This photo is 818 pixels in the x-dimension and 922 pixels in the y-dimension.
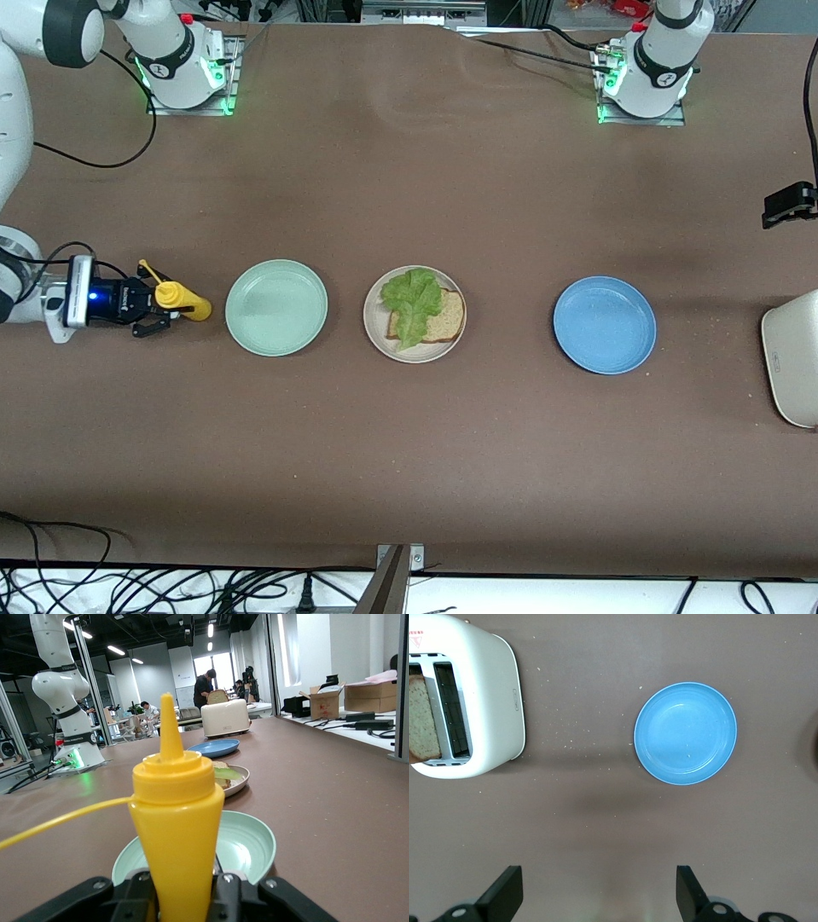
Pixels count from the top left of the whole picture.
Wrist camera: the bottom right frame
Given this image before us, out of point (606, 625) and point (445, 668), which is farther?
point (606, 625)

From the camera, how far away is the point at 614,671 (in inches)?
19.53

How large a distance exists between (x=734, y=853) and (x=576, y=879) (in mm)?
375

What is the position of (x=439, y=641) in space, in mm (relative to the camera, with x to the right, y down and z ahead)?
(-222, -162, 337)

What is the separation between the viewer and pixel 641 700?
1.669ft

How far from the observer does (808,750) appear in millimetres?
529

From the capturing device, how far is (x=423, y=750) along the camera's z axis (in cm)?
34.1

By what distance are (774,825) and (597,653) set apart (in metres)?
0.523

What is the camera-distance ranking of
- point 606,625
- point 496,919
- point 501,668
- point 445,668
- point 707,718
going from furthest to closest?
point 707,718 > point 606,625 > point 501,668 > point 445,668 > point 496,919

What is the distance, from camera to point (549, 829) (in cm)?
58.4

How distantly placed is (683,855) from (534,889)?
14.53 inches

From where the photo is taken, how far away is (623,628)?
18.78 inches

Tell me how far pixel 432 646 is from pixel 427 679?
45 millimetres

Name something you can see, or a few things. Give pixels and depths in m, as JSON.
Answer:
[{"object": "toaster", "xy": [487, 695], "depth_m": 0.373}]

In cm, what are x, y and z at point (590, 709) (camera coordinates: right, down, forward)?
(-4.5, -11.4, 51.5)

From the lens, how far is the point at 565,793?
1.841 feet

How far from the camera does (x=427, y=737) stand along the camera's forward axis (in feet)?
1.153
